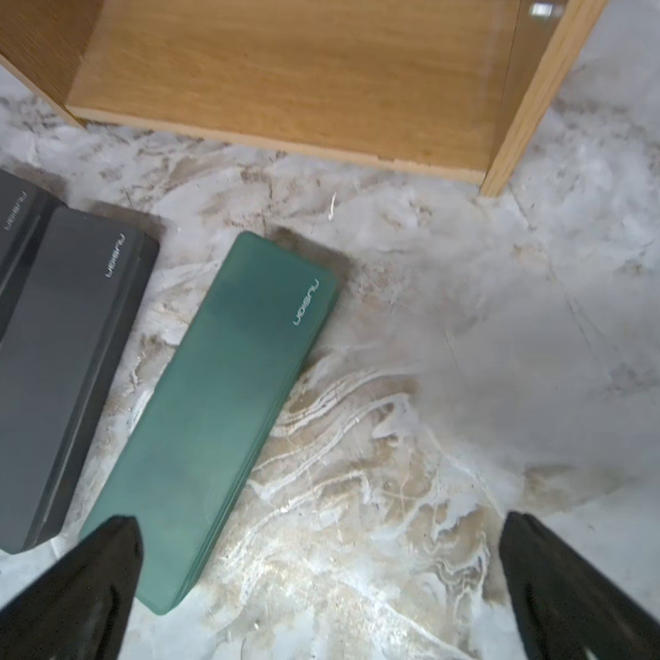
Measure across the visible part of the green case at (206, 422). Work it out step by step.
Actual size ≈ 7.2 cm
Edges: (152, 394), (260, 451)
Apparent size = √((260 - 152)² + (451 - 394)²) = 122 px
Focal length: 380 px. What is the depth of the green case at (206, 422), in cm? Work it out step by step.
Depth = focal length · actual size / apparent size = 380 · 7.2 / 122 = 22.4 cm
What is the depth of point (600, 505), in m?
0.201
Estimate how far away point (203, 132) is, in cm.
26.5
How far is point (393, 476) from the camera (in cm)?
22.0
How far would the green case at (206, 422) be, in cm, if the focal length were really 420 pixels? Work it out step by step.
Depth = focal length · actual size / apparent size = 420 · 7.2 / 122 = 24.8 cm
